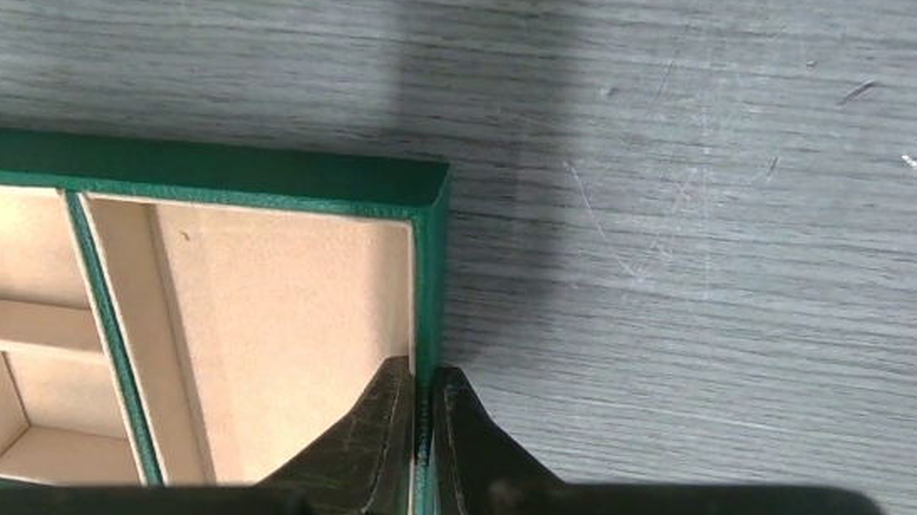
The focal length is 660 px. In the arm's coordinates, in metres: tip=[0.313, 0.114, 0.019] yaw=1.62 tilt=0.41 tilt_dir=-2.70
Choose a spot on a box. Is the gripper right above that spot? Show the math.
Box: pixel (126, 311)
Spot straight below the gripper: (421, 380)
Gap right in the image: about -0.060 m
Gap up in the image: about 0.019 m
Image right, in the arm's axes = (cos(yaw), sin(yaw)) = (cos(1.62), sin(1.62)) = (-0.049, 0.999)
Image up, in the arm's axes = (-sin(yaw), cos(yaw)) = (-0.999, -0.049)
Move = gap right * image right + gap up * image up = -0.060 * (-0.049, 0.999) + 0.019 * (-0.999, -0.049) = (-0.016, -0.061) m
Goal = tip + move = (0.313, 0.114) + (-0.016, -0.061) = (0.297, 0.053) m
Distance to move = sqrt((-0.016)^2 + (-0.061)^2) = 0.063 m
Lined up (within 0.02 m)? 0.063 >= 0.02, so no
